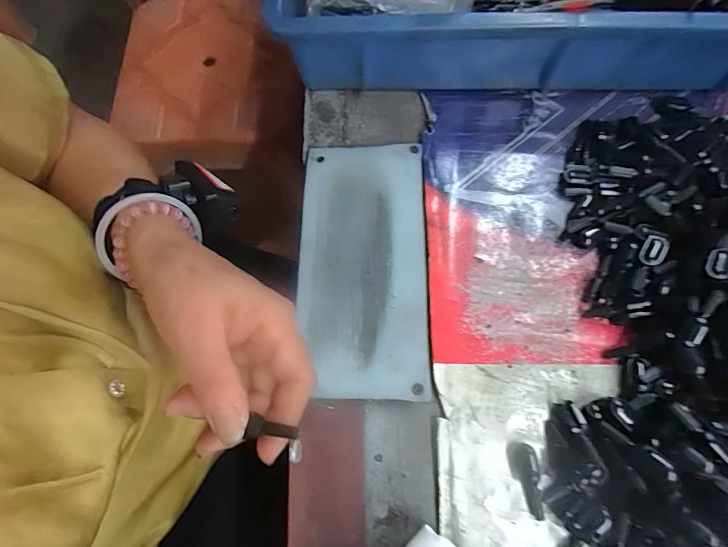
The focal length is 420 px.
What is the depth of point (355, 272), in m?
0.312
